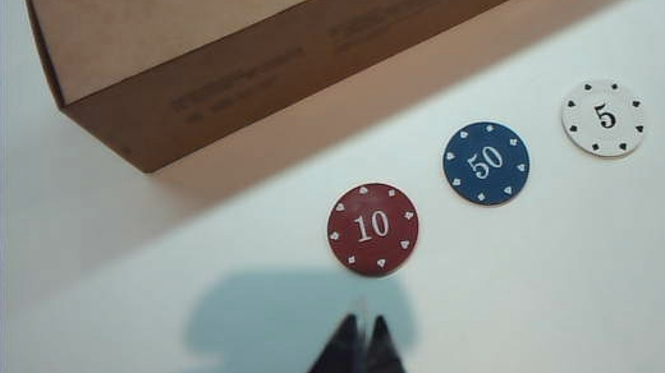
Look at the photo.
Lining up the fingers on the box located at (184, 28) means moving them 3.0 in to the left and 0.1 in up.
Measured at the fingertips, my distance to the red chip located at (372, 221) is 6.1 in.
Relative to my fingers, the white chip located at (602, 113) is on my right.
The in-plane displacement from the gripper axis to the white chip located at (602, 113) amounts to 3.7 in to the right and 2.1 in down.
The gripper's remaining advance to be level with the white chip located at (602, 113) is 6.7 in.
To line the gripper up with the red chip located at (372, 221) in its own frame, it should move 0.5 in to the left and 3.3 in down.
